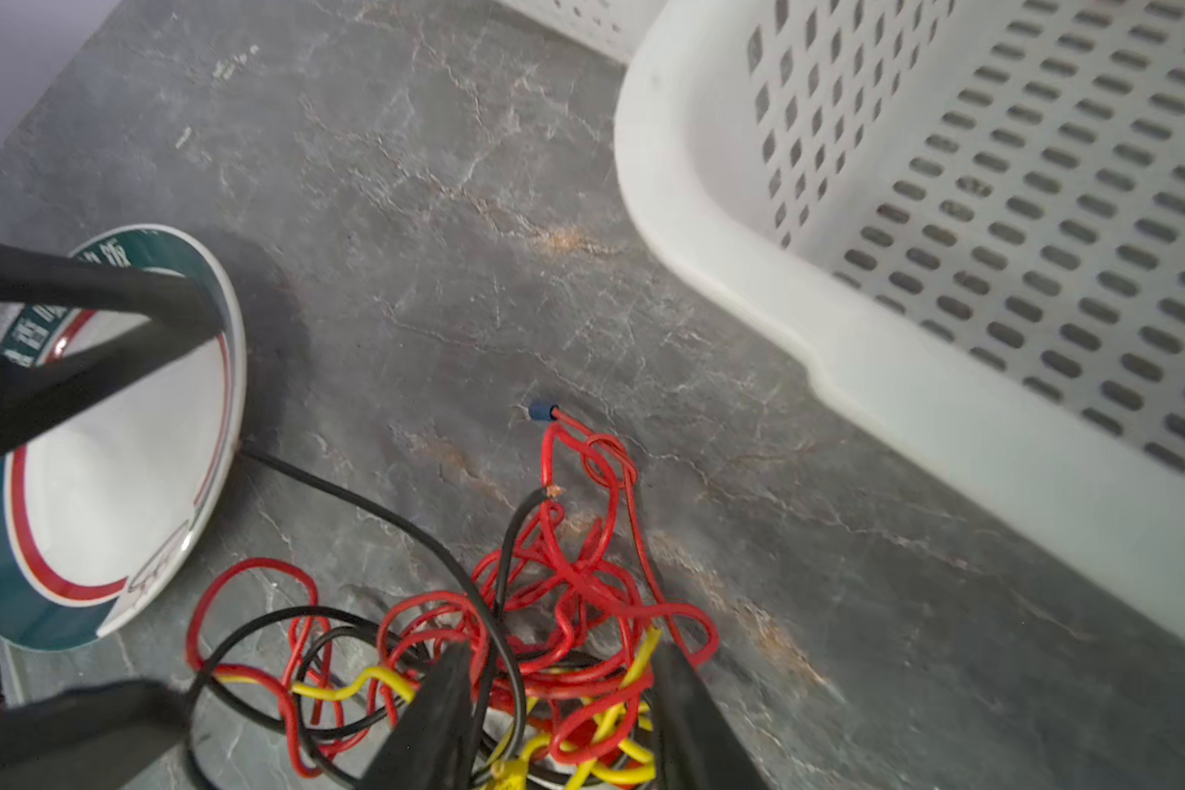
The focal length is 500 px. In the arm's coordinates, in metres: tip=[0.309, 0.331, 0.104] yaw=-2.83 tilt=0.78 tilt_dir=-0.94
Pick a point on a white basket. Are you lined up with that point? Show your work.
White basket: pixel (950, 145)
Spot straight below the gripper: (615, 616)
Offset right in the image ≈ 0.120 m
Offset up in the image ≈ 0.144 m
Image right, in the arm's axes = (cos(yaw), sin(yaw)) = (cos(-2.83), sin(-2.83)) = (-0.952, -0.307)
Image up, in the arm's axes = (-sin(yaw), cos(yaw)) = (0.307, -0.952)
Move = offset right × image right + offset up × image up = 0.120 × (-0.952, -0.307) + 0.144 × (0.307, -0.952) = (-0.070, -0.174) m
Goal = tip + move = (0.309, 0.331) + (-0.070, -0.174) = (0.239, 0.157) m
Length of the move = √((-0.070)² + (-0.174)²) = 0.188 m
Lined up (within 0.02 m)? 0.188 ≥ 0.02, so no
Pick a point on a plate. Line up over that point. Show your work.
Plate: pixel (77, 517)
Spot straight below the gripper: (615, 616)
Offset right in the image ≈ -0.289 m
Offset up in the image ≈ 0.032 m
Image right, in the arm's axes = (cos(yaw), sin(yaw)) = (cos(-2.83), sin(-2.83)) = (-0.952, -0.307)
Image up, in the arm's axes = (-sin(yaw), cos(yaw)) = (0.307, -0.952)
Move = offset right × image right + offset up × image up = -0.289 × (-0.952, -0.307) + 0.032 × (0.307, -0.952) = (0.285, 0.058) m
Goal = tip + move = (0.309, 0.331) + (0.285, 0.058) = (0.594, 0.389) m
Length of the move = √(0.285² + 0.058²) = 0.291 m
Already lined up (within 0.02 m)? 0.291 ≥ 0.02, so no
